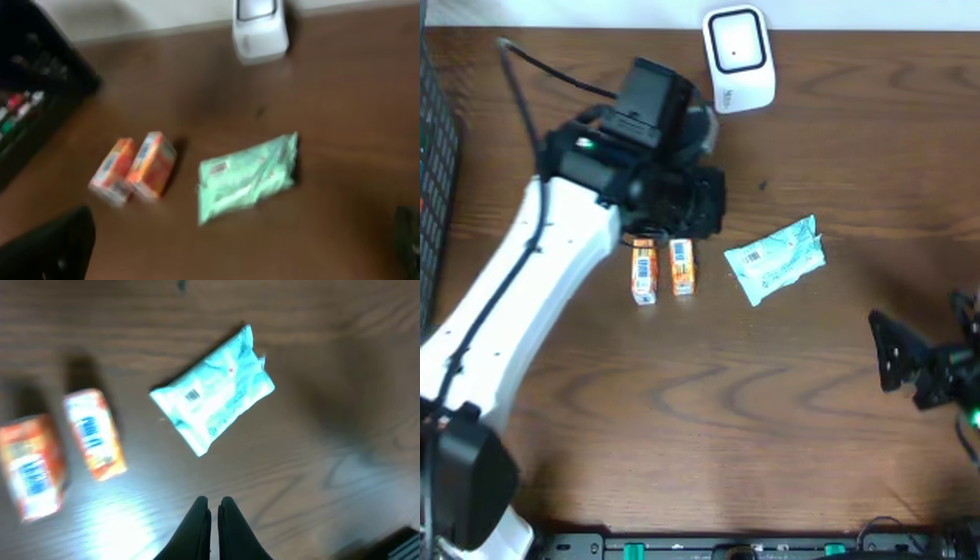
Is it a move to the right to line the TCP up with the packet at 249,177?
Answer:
Yes.
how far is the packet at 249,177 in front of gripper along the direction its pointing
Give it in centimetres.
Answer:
The fingertips would draw level with the packet at 249,177 after a forward move of 21.4 cm.
